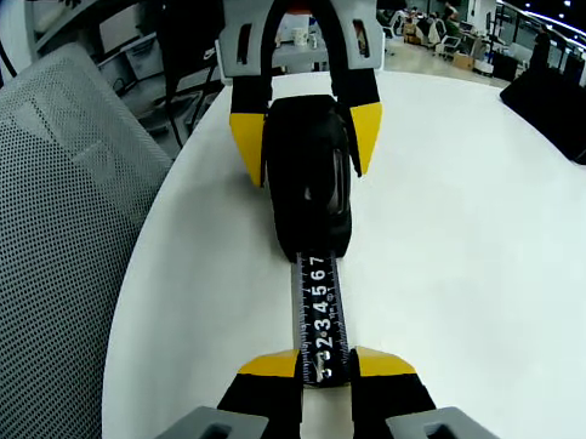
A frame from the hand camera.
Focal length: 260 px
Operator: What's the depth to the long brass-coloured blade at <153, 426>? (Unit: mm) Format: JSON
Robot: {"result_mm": null}
